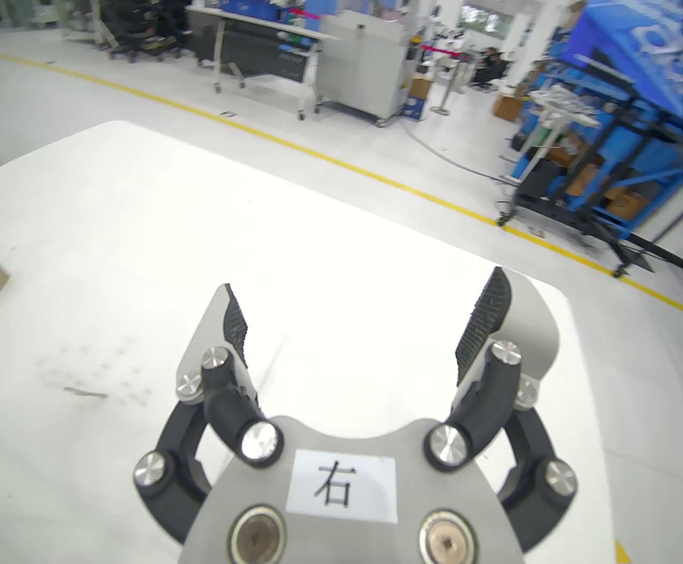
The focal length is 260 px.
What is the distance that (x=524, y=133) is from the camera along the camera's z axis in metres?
3.647

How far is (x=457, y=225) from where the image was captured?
192.0 centimetres

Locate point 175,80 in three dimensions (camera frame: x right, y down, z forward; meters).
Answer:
(-2.056, -2.242, 2.863)

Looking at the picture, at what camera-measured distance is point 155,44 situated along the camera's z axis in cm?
331.0

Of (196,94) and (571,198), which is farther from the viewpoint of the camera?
(196,94)

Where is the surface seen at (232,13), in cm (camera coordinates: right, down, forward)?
(-111.6, -246.0, 228.7)

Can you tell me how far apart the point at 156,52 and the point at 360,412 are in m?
5.315

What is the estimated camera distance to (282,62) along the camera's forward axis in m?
2.551

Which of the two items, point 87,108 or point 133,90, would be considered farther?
point 133,90

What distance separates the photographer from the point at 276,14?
231.2 cm

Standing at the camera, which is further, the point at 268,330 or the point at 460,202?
the point at 460,202

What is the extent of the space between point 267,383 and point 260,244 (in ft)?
0.650

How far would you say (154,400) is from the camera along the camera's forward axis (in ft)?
0.721

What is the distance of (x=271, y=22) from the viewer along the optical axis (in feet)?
7.330

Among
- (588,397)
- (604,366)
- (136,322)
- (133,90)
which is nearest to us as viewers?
(136,322)

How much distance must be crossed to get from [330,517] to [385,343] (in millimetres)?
269

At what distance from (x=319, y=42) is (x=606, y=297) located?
326.9 centimetres

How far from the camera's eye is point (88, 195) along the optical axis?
371 millimetres

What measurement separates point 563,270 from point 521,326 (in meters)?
2.186

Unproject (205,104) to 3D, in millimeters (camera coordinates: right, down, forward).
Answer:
(-1452, -1677, 2520)

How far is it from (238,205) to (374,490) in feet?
1.445

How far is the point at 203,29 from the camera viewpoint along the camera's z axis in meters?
2.832

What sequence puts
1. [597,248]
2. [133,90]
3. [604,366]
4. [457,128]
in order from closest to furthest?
1. [604,366]
2. [597,248]
3. [133,90]
4. [457,128]
